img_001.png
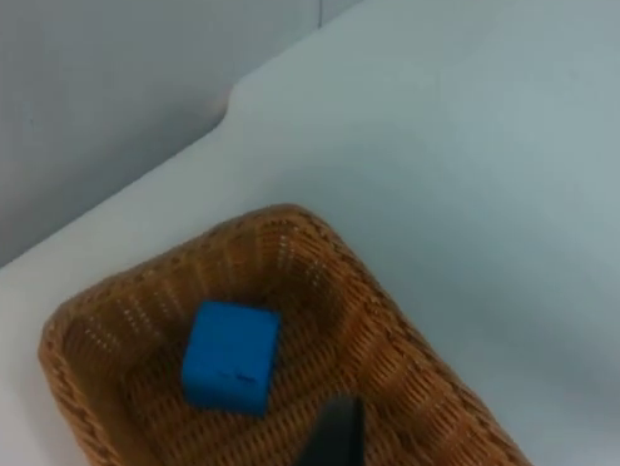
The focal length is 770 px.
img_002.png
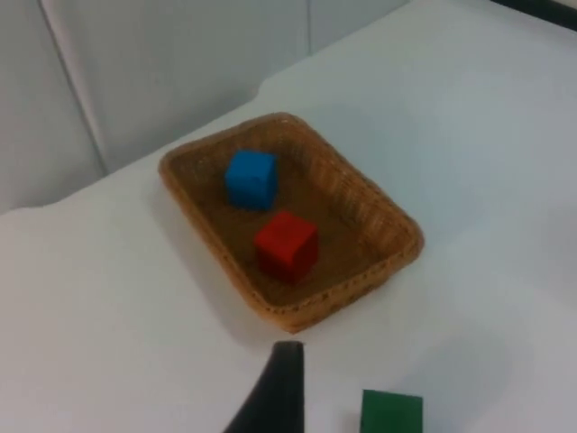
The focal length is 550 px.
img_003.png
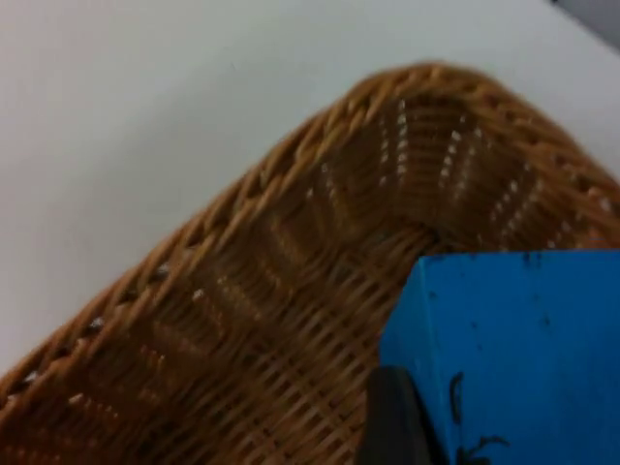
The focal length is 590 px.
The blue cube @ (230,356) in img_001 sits 0.45 m from the camera.
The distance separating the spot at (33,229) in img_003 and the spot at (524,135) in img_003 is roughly 0.20 m.
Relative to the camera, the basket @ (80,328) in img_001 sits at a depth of 0.47 m.
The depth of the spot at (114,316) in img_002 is 0.59 m.
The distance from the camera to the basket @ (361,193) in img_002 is 0.62 m.
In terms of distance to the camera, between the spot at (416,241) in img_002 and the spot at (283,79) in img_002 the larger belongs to the spot at (283,79) in img_002.
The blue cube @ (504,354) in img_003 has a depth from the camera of 0.09 m.
